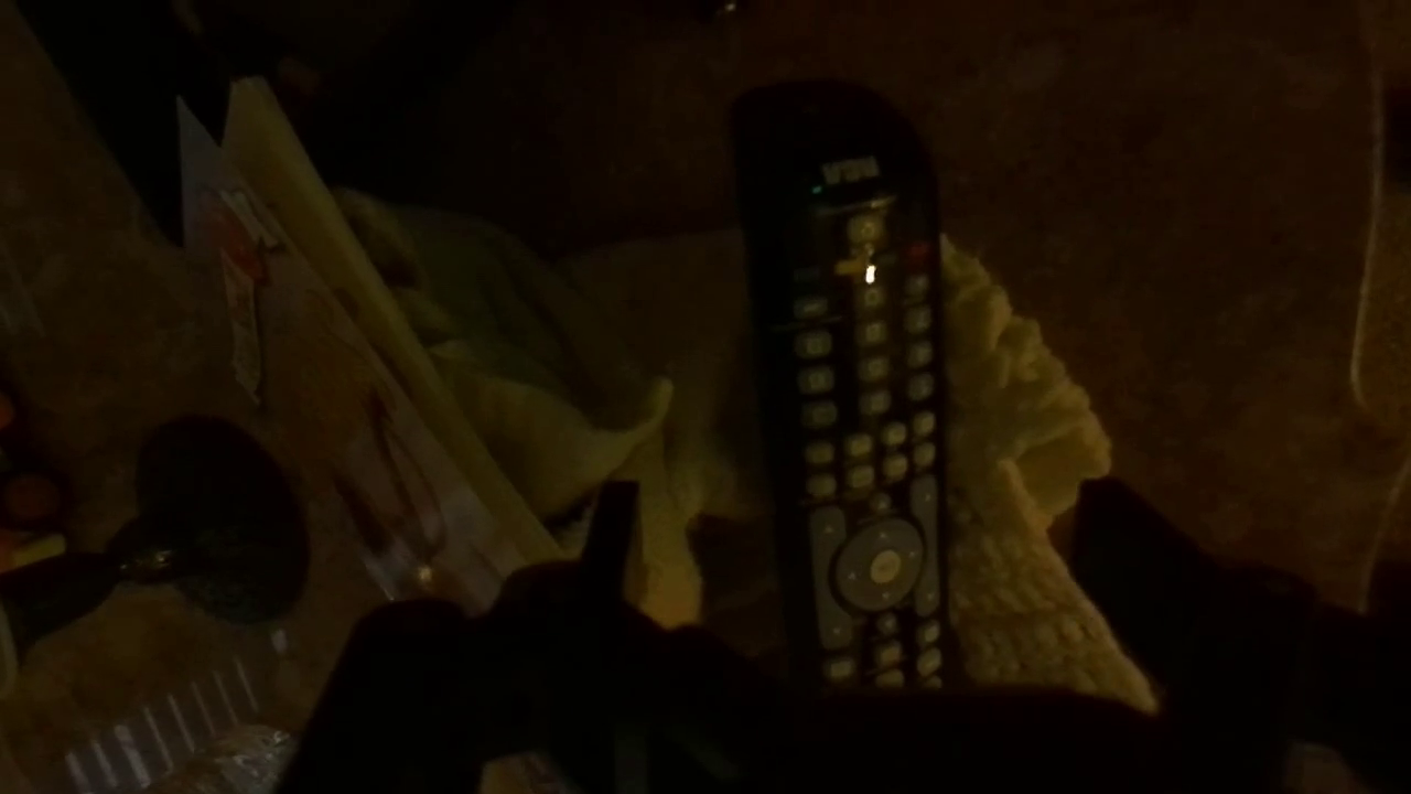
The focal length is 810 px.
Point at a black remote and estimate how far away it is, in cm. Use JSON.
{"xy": [854, 364], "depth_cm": 18.6}
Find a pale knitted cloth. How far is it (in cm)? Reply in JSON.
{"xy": [1036, 586], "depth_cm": 21.7}
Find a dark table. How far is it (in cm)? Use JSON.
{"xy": [1191, 222], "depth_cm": 19.7}
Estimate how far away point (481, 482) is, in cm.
18.4
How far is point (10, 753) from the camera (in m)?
0.467
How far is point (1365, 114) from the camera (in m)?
0.181
